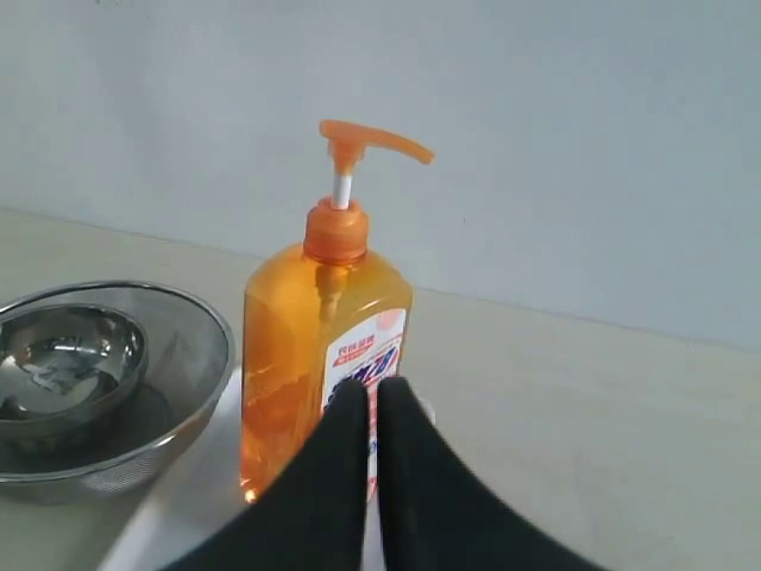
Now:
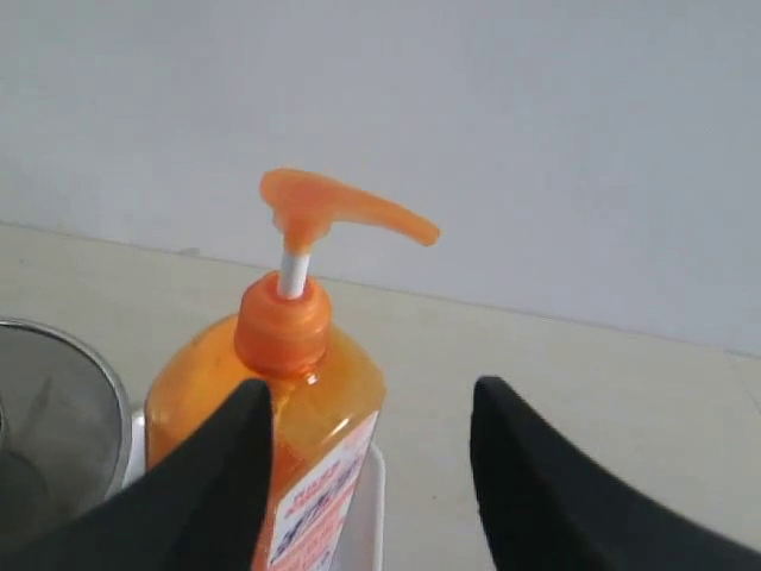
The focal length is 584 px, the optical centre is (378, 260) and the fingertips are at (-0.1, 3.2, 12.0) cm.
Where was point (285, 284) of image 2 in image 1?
[335, 200]
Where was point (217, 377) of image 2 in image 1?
[294, 270]
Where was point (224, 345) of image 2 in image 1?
[298, 252]
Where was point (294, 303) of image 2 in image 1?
[341, 211]
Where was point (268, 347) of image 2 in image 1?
[325, 243]
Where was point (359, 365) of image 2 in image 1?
[389, 272]
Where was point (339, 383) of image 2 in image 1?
[372, 277]
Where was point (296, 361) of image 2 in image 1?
[343, 252]
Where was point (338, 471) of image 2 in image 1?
[374, 348]
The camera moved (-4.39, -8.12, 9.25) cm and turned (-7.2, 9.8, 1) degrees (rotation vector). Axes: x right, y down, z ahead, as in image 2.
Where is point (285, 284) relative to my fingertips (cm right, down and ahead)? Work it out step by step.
Same point in image 1: (335, 200)
Lens distortion: small
Without the rotation = (335, 200) rotated by (7.2, -9.8, -1) degrees = (228, 123)
Parallax in y = 123 - 284 = -161 px
Pixels from centre = 123 - 260 = -137 px
Depth = (focal length * move down - pixels from centre * move ahead) / parallax = (584 * (-8.12) - (-137) * 9.25) / (-161) = (-4742.08 - (-1267.25)) / (-161) = -3474.83 / (-161) = 21.6 cm
Right of the camera = (x - centre x) * depth / focal length = (285 - 378) * 21.6 / 584 = -3.4 cm
Down from the camera = (y - centre y) * depth / focal length = (284 - 260) * 21.6 / 584 = 0.9 cm
Offset = (right, down, depth) - fingertips = (-3.4, 0.9, 21.6) - (-0.1, 3.2, 12.0) = (-3.3, -2.3, 9.6) cm
If I closed now, would that point be between the fingertips? no
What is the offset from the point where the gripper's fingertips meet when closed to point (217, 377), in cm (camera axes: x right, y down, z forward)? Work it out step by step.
Same point in image 1: (294, 270)
Lens distortion: small
Without the rotation = (294, 270) rotated by (7.2, -9.8, -1) degrees = (187, 198)
Parallax in y = 198 - 377 = -179 px
Pixels from centre = 198 - 260 = -62 px
Depth = (focal length * move down - pixels from centre * move ahead) / parallax = (584 * (-8.12) - (-62) * 9.25) / (-179) = (-4742.08 - (-573.5)) / (-179) = -4168.58 / (-179) = 23.3 cm
Right of the camera = (x - centre x) * depth / focal length = (217 - 378) * 23.3 / 584 = -6.4 cm
Down from the camera = (y - centre y) * depth / focal length = (377 - 260) * 23.3 / 584 = 4.7 cm
Offset = (right, down, depth) - fingertips = (-6.4, 4.7, 23.3) - (-0.1, 3.2, 12.0) = (-6.3, 1.5, 11.3) cm
If I closed now, would that point be between the fingertips? no
